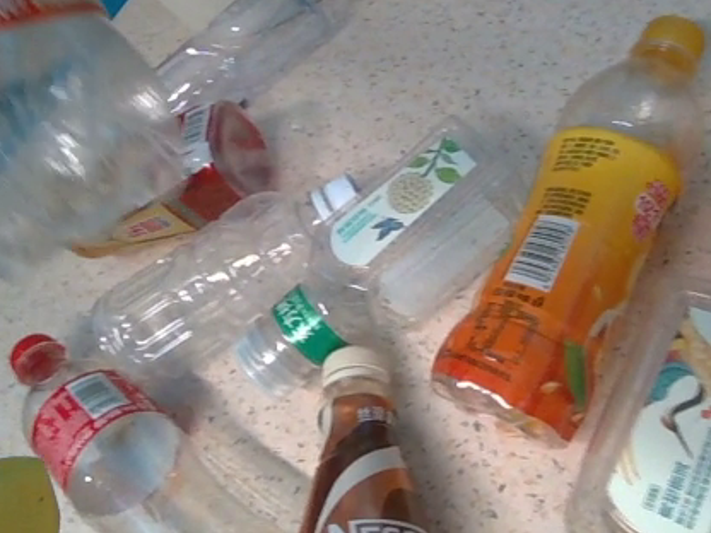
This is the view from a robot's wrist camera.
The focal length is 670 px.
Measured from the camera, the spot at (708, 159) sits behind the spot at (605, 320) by 5.5 cm.
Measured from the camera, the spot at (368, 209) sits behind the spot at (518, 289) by 5.8 cm.
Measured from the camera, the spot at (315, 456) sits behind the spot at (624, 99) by 6.0 cm.
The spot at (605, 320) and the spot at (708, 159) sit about 11.5 cm from each other.
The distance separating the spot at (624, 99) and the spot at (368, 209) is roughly 12.3 cm.
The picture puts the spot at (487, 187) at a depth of 30.0 cm.
